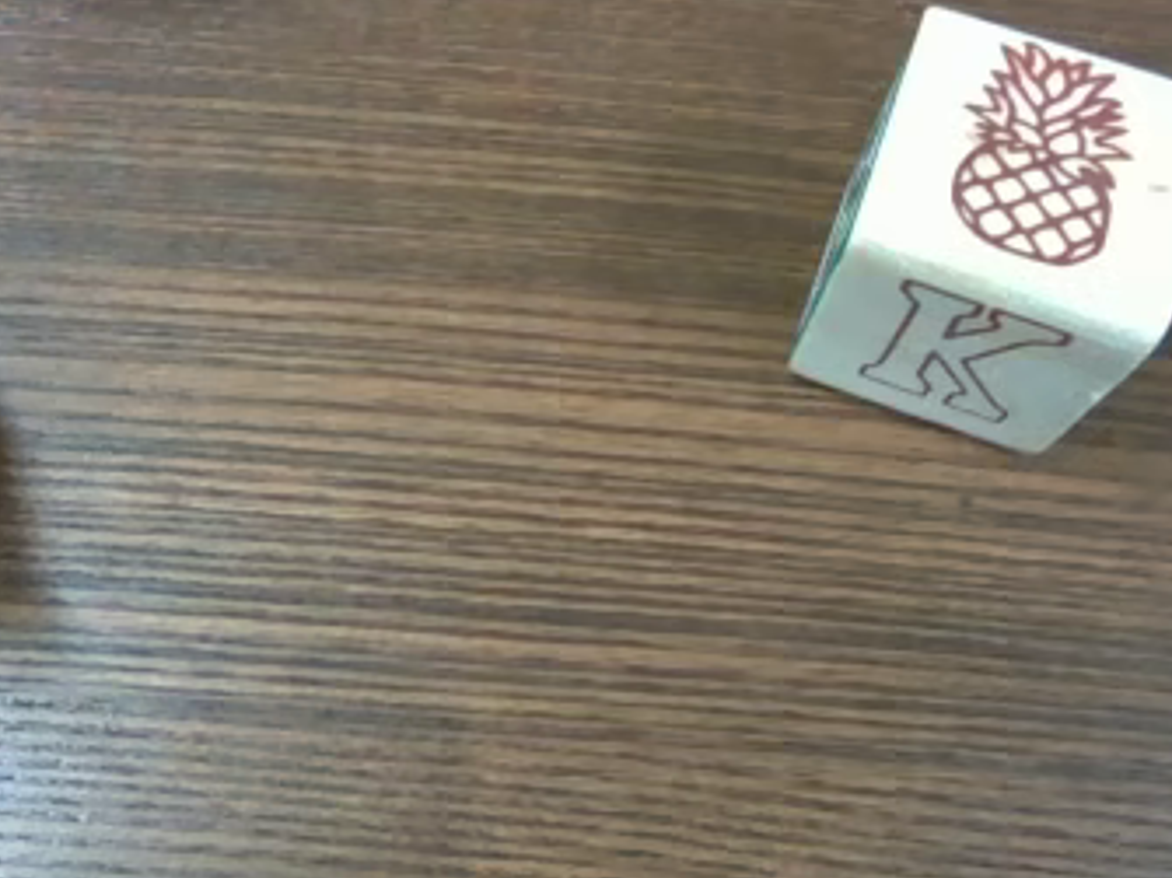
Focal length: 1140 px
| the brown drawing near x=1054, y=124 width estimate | 13 millimeters |
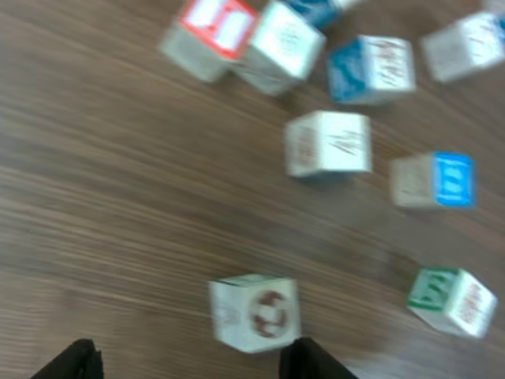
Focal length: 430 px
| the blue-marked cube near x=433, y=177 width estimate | 31 millimeters |
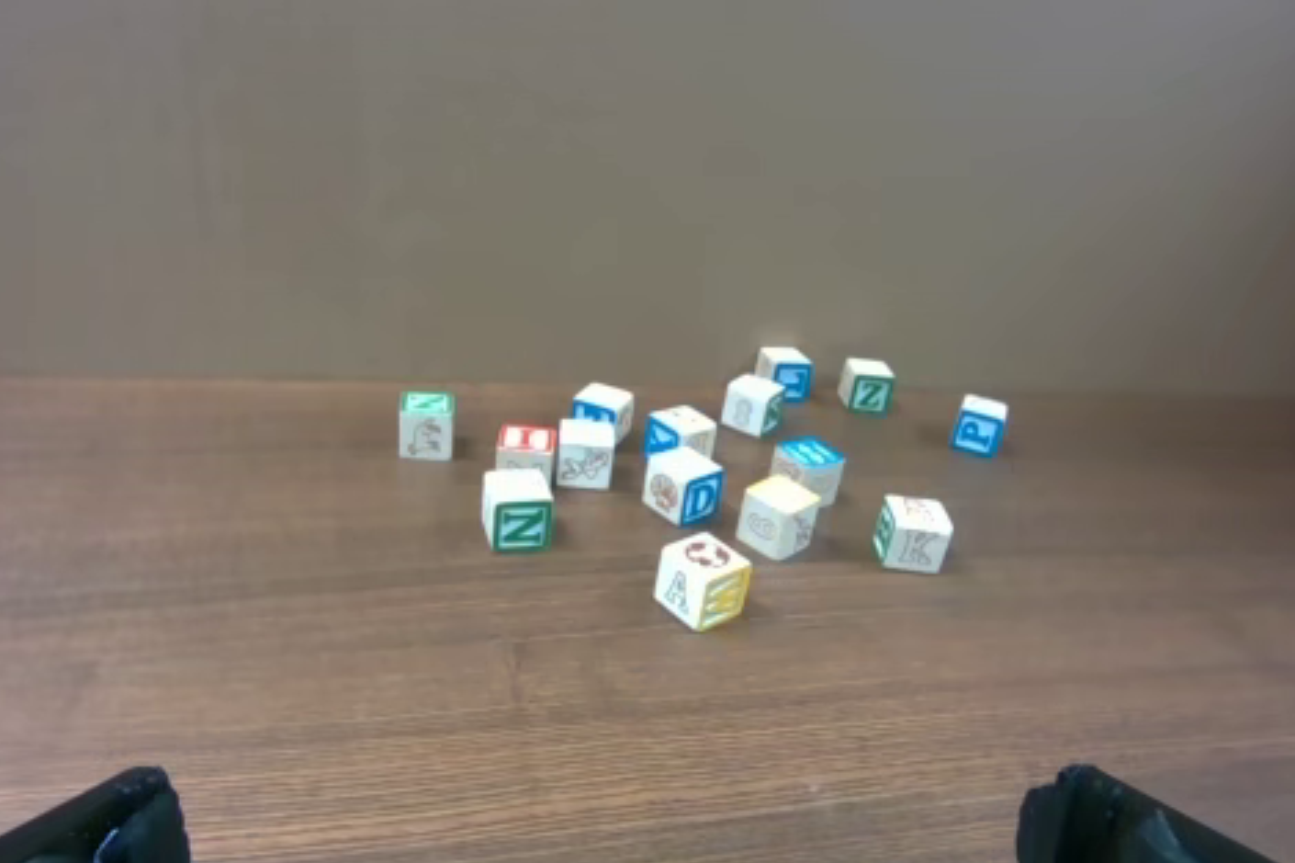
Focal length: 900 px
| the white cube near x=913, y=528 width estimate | 36 millimeters |
